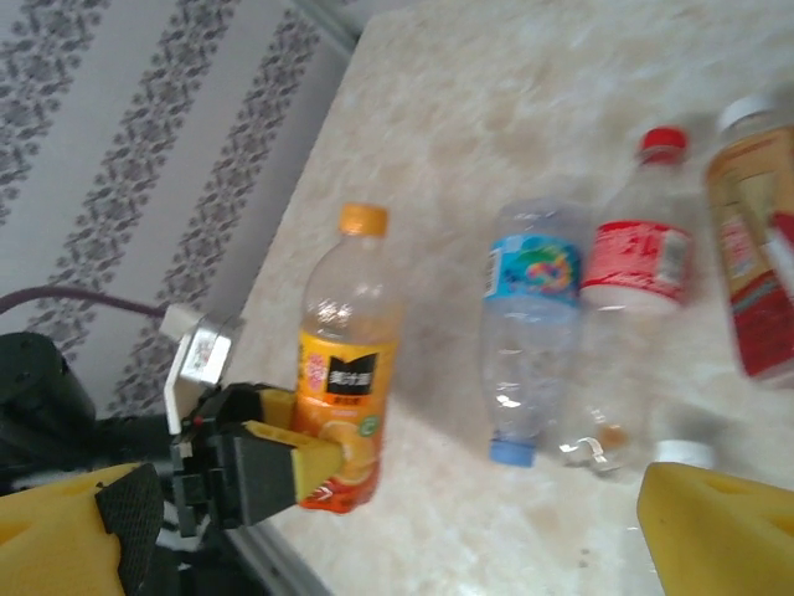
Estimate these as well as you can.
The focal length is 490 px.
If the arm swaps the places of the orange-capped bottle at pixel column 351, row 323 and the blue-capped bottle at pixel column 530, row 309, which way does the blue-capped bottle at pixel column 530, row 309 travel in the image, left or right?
Left
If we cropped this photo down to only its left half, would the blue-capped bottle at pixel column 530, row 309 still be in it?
No
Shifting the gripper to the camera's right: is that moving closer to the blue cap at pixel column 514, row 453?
Yes
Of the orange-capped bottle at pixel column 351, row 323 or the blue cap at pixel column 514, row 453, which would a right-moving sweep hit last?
The blue cap
